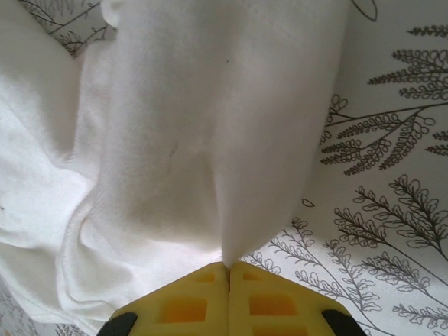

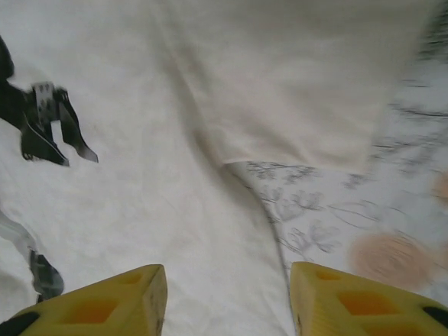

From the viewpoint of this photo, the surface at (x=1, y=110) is 0.242 m away.
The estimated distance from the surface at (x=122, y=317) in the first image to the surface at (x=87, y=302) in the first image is 0.123 m.
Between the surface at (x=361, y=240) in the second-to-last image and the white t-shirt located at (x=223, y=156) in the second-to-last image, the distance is 0.050 m.
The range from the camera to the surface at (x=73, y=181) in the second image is 0.242 m.
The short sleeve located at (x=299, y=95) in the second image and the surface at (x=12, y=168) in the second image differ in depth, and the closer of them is the short sleeve located at (x=299, y=95) in the second image.
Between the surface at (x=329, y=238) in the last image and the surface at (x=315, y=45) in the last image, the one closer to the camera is the surface at (x=315, y=45) in the last image.
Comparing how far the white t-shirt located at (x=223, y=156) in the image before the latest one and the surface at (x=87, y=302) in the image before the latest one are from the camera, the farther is the surface at (x=87, y=302) in the image before the latest one.
